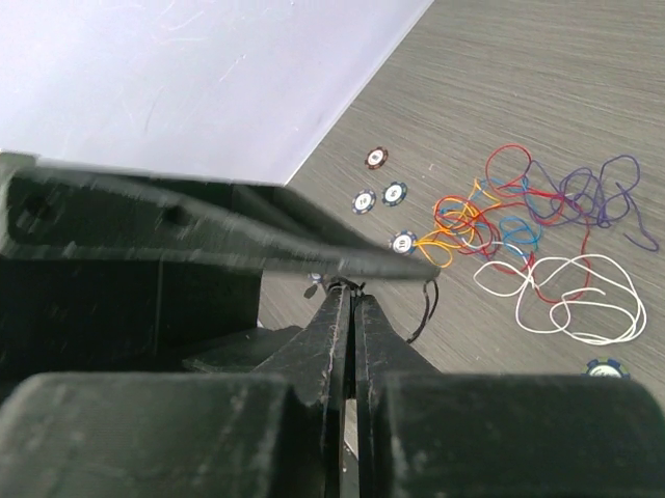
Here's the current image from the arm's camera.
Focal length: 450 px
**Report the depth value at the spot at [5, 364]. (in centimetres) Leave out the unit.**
12.2

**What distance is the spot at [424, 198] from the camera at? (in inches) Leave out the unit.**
23.7

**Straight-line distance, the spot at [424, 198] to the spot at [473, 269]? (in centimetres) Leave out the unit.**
13.4

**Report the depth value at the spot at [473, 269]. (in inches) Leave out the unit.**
20.2

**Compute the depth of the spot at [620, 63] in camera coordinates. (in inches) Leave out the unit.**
20.0

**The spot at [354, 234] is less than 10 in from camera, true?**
Yes.

